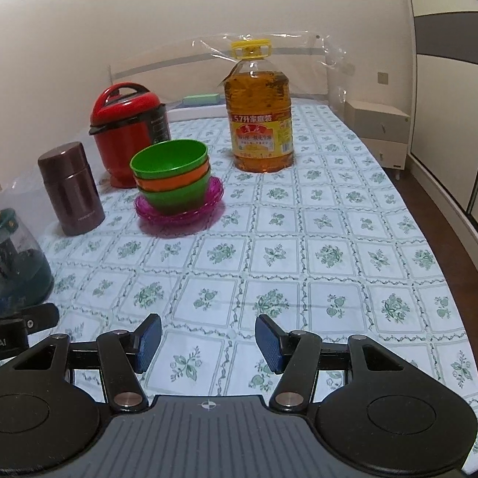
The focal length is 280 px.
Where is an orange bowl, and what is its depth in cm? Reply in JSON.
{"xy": [163, 185], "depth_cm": 46.0}
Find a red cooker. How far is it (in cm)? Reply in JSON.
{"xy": [128, 123], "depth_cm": 61.4}
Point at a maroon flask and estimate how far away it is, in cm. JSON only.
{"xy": [64, 168], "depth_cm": 49.3}
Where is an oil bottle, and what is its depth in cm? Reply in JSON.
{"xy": [256, 90], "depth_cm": 55.9}
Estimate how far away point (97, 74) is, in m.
1.61
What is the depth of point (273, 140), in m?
0.63
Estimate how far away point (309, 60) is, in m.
1.42
